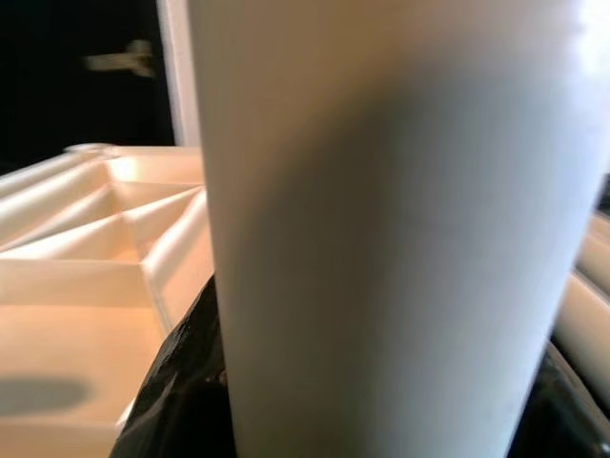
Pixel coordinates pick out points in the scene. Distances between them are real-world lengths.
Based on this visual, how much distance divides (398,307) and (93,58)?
892 millimetres

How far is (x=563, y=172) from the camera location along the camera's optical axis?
4.7cm

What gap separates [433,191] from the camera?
0.148 ft

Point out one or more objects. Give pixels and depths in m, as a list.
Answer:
- leg [381,238]: 0.047 m

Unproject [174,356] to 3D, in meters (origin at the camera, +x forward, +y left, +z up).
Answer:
(0.061, 0.021, -0.021)

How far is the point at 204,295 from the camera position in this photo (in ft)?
0.232

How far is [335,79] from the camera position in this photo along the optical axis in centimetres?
4.2

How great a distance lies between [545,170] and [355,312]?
0.029 metres

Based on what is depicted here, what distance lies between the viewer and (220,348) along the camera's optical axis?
61 millimetres

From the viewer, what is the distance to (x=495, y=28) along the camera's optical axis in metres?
0.039

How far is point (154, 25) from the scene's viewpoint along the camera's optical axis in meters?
0.674

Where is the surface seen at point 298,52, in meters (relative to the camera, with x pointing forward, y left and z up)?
(0.042, 0.001, 0.019)

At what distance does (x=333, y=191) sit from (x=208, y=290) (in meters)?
0.037

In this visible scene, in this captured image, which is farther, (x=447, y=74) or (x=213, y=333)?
(x=213, y=333)

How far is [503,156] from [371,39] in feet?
0.065

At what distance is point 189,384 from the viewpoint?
58mm

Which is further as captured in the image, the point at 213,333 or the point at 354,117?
the point at 213,333
